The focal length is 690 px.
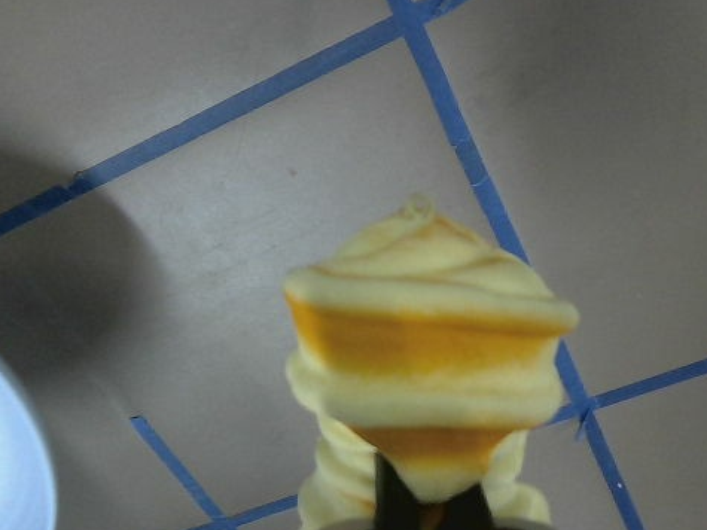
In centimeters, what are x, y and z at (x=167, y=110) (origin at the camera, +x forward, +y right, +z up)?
(32.9, -8.8, 7.3)

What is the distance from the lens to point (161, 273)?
14.71 inches

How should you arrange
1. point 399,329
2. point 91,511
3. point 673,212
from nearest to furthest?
point 399,329 → point 673,212 → point 91,511

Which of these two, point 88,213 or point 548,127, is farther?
point 88,213

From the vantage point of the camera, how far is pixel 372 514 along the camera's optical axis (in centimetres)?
14.2

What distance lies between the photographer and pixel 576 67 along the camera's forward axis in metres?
0.304

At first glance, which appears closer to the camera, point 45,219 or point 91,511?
point 45,219

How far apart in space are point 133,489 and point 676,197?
371 millimetres

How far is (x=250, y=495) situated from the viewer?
453 millimetres

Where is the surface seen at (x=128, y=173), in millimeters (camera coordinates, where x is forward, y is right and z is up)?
(346, -112, 46)

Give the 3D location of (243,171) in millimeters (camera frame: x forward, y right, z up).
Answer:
(341, -54, 46)

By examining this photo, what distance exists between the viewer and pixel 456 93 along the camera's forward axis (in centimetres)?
31.4

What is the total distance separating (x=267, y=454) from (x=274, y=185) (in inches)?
7.17

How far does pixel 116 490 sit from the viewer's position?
0.460 metres

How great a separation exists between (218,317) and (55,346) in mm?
99

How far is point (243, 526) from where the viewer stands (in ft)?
1.536

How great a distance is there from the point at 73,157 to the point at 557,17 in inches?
9.36

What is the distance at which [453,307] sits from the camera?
0.122 m

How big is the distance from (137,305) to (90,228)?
1.98 inches

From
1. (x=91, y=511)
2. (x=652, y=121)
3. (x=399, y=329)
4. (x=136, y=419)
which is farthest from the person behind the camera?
(x=91, y=511)

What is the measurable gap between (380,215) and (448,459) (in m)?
0.225

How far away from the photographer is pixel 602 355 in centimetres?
38.1

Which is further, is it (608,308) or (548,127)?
(608,308)
